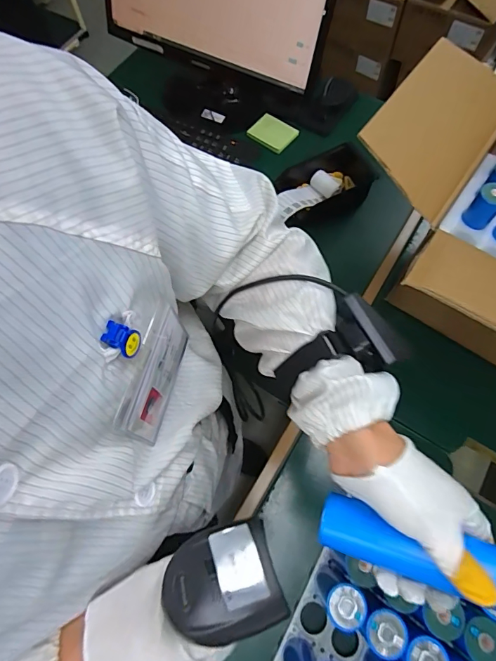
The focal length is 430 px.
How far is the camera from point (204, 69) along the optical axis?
31.13 inches

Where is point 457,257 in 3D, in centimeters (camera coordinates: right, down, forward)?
(23.9, -8.6, 48.4)

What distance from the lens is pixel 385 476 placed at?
29.8 centimetres

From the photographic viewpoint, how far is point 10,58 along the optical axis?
194 millimetres

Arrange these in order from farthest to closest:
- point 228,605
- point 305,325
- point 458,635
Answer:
1. point 458,635
2. point 305,325
3. point 228,605

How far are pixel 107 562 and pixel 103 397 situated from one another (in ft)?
0.449

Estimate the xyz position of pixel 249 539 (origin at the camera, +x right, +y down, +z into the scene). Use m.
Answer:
(0.001, 0.146, 0.322)

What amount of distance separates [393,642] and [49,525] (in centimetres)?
34.7

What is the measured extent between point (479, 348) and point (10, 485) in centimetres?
60.9

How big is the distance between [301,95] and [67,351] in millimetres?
692

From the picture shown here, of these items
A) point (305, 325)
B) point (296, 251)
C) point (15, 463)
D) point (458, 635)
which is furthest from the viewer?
point (458, 635)

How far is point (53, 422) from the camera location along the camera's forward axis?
0.780ft

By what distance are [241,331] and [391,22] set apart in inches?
56.12

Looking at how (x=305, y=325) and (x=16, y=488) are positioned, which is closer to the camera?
(x=16, y=488)

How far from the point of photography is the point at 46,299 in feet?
0.707

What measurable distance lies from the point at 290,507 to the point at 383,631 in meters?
0.354

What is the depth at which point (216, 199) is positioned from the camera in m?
0.328

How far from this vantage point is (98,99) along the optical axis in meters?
0.213

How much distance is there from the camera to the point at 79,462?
0.871 feet

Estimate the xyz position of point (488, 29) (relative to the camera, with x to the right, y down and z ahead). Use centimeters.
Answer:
(70.6, -88.6, 117.0)

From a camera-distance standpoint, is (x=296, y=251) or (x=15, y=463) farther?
(x=296, y=251)

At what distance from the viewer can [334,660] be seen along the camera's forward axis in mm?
516

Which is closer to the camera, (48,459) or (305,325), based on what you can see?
(48,459)
